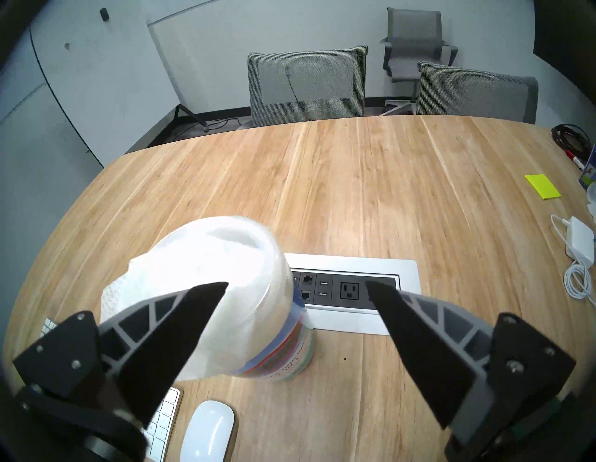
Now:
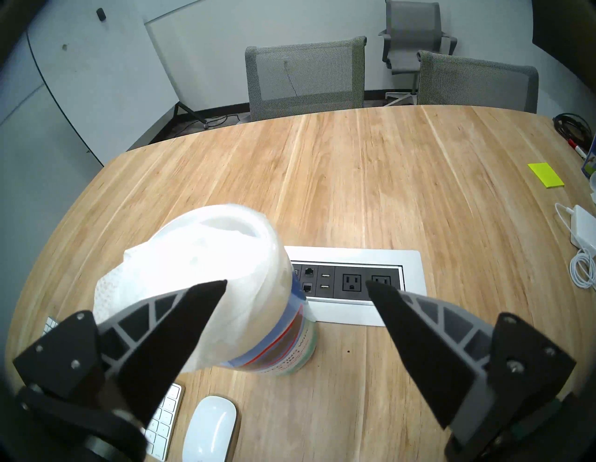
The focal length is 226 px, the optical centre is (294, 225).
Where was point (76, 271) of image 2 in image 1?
[75, 272]
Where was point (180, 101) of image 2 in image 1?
[181, 103]
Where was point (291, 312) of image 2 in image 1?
[292, 321]
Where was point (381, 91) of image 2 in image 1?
[381, 98]
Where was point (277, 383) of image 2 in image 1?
[274, 389]
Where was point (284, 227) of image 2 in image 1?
[283, 234]
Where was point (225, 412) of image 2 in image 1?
[222, 416]
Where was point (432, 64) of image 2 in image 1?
[432, 74]
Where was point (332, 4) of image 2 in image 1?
[335, 11]
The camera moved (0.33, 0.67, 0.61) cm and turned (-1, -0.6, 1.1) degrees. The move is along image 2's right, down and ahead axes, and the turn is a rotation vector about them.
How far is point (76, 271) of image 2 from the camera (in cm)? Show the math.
Match in image 1: (75, 272)
Lens distortion: too large to triangulate
Depth ~ 45.3 cm
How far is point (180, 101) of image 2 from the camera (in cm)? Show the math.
Match in image 1: (181, 103)
Lens distortion: too large to triangulate
Depth ~ 235.5 cm
